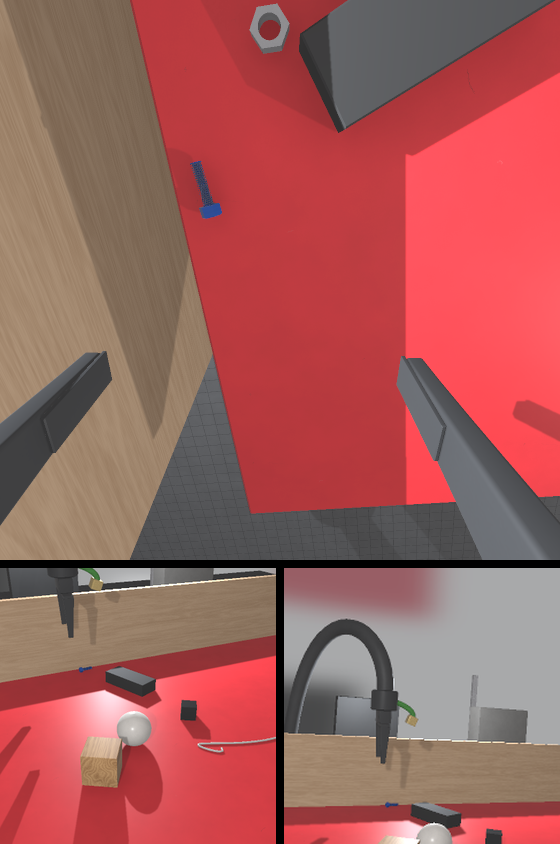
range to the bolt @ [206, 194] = 21.5 cm.
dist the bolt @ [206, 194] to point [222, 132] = 4.0 cm.
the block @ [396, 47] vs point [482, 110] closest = The block @ [396, 47].
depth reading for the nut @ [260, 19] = 18.2 cm.
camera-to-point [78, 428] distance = 27.0 cm.
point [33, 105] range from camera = 26.1 cm.
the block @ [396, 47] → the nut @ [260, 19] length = 7.6 cm.
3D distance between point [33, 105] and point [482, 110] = 32.6 cm.
